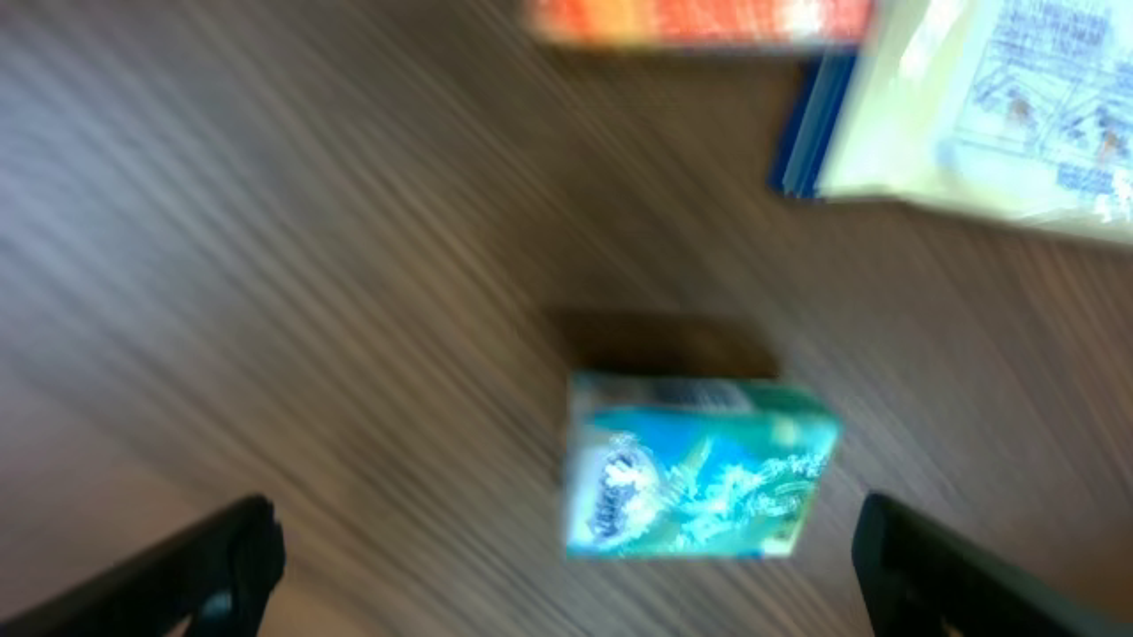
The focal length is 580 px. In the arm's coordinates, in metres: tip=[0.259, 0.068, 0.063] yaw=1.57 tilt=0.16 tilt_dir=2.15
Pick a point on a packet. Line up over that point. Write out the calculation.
Packet: pixel (701, 452)
Spot straight below the gripper: (527, 338)
Error right in the image: about 0.043 m
Error up in the image: about -0.021 m
Image right, in the arm's axes = (cos(yaw), sin(yaw)) = (cos(1.57), sin(1.57)) = (0.001, 1.000)
Image up, in the arm's axes = (-sin(yaw), cos(yaw)) = (-1.000, 0.001)
Move = error right * image right + error up * image up = 0.043 * (0.001, 1.000) + (-0.021) * (-1.000, 0.001) = (0.021, 0.043) m
New position = tip + move = (0.259, 0.068) + (0.021, 0.043) = (0.280, 0.111) m
Distance to move = sqrt(0.021^2 + 0.043^2) = 0.048 m
Already lined up (within 0.02 m)? 0.048 >= 0.02, so no
